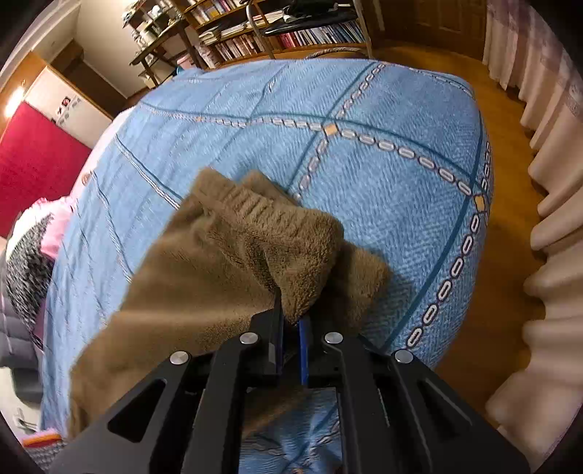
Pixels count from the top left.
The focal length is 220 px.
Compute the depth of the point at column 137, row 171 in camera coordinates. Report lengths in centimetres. 35.2 centimetres
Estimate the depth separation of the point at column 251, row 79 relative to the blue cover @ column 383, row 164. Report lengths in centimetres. 13.9 centimetres
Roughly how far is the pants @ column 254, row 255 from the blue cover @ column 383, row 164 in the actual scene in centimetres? 10.7 centimetres
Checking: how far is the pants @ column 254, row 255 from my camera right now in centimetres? 13.5 centimetres
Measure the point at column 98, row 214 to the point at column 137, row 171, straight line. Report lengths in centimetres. 19.3 centimetres
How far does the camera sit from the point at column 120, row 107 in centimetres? 348.8 centimetres
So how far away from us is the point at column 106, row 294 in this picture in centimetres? 28.5 centimetres
